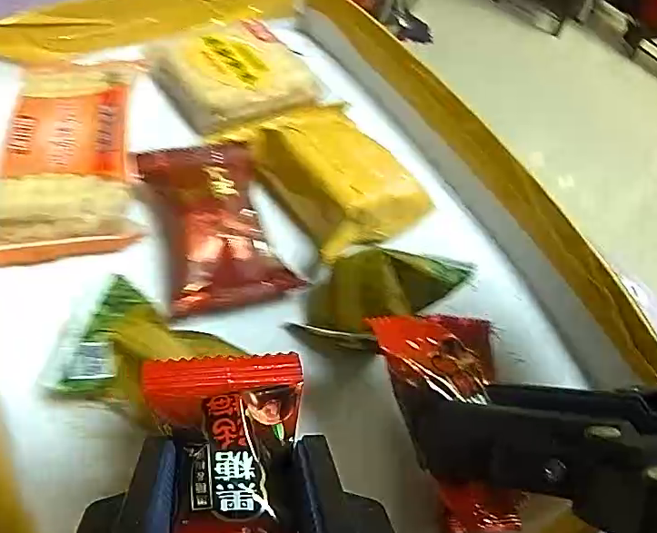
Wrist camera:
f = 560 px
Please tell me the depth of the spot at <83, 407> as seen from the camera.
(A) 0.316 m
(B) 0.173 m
B
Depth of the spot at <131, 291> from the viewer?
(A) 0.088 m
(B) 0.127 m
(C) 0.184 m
C
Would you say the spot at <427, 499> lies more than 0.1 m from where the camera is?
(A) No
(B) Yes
B
